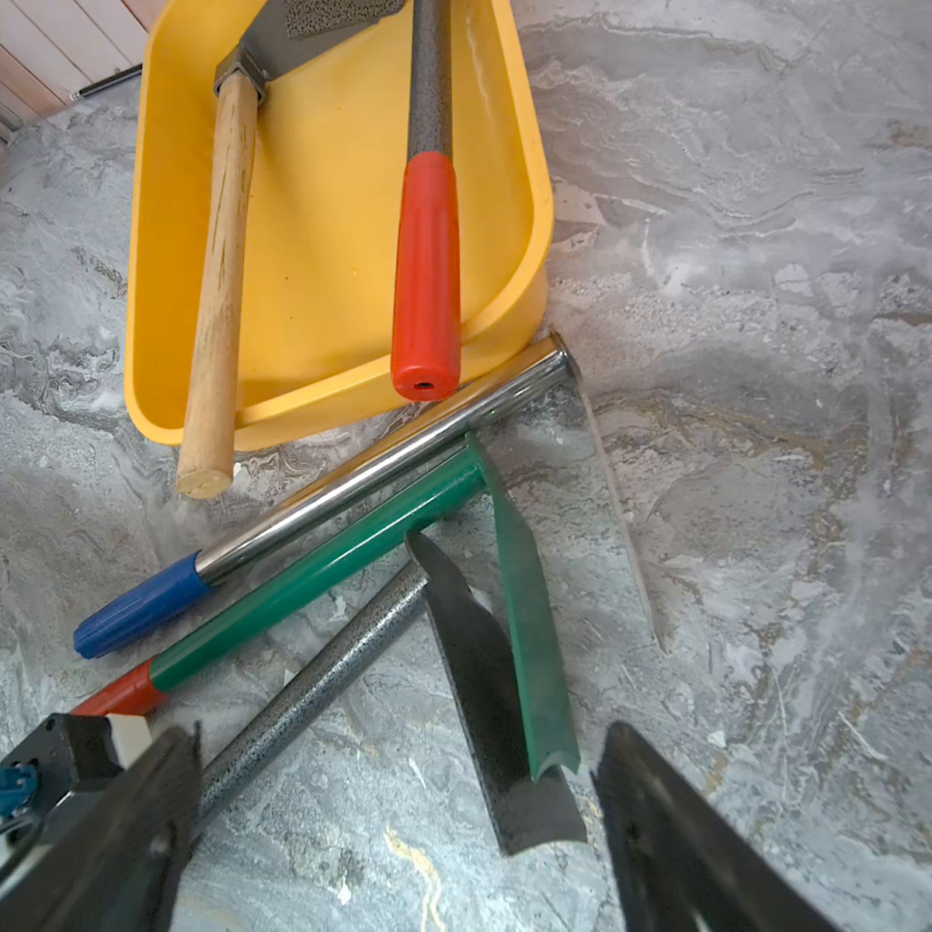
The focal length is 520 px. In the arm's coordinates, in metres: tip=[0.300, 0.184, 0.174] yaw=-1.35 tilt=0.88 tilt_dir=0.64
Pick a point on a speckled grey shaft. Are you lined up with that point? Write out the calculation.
Speckled grey shaft: at (396, 606)
Where the gripper would land if it went straight down: (535, 702)
Error right in the image: about -0.074 m
Error up in the image: about 0.033 m
Image right, in the arm's axes = (cos(yaw), sin(yaw)) = (cos(-1.35), sin(-1.35)) = (0.219, -0.976)
Image up, in the arm's axes = (-sin(yaw), cos(yaw)) = (0.976, 0.219)
Move = error right * image right + error up * image up = -0.074 * (0.219, -0.976) + 0.033 * (0.976, 0.219) = (0.016, 0.079) m
New position = tip + move = (0.300, 0.184) + (0.016, 0.079) = (0.316, 0.263) m
Distance to move = sqrt(0.016^2 + 0.079^2) = 0.081 m
Lined up (within 0.02 m)? 0.081 >= 0.02, so no
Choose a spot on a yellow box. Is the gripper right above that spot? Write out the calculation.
Yellow box: at (334, 114)
Where the gripper would land if it went straight down: (535, 702)
Error right in the image: about -0.130 m
Error up in the image: about 0.359 m
Image right, in the arm's axes = (cos(yaw), sin(yaw)) = (cos(-1.35), sin(-1.35)) = (0.219, -0.976)
Image up, in the arm's axes = (-sin(yaw), cos(yaw)) = (0.976, 0.219)
Move = error right * image right + error up * image up = -0.130 * (0.219, -0.976) + 0.359 * (0.976, 0.219) = (0.322, 0.206) m
New position = tip + move = (0.300, 0.184) + (0.322, 0.206) = (0.622, 0.390) m
Distance to move = sqrt(0.322^2 + 0.206^2) = 0.382 m
Lined up (within 0.02 m)? 0.382 >= 0.02, so no
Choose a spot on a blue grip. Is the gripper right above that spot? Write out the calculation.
Blue grip: at (158, 599)
Where the gripper would land if it went straight down: (535, 702)
Error right in the image: about -0.239 m
Error up in the image: about 0.040 m
Image right, in the arm's axes = (cos(yaw), sin(yaw)) = (cos(-1.35), sin(-1.35)) = (0.219, -0.976)
Image up, in the arm's axes = (-sin(yaw), cos(yaw)) = (0.976, 0.219)
Move = error right * image right + error up * image up = -0.239 * (0.219, -0.976) + 0.040 * (0.976, 0.219) = (-0.013, 0.242) m
New position = tip + move = (0.300, 0.184) + (-0.013, 0.242) = (0.287, 0.426) m
Distance to move = sqrt((-0.013)^2 + 0.242^2) = 0.242 m
Lined up (within 0.02 m)? 0.242 >= 0.02, so no
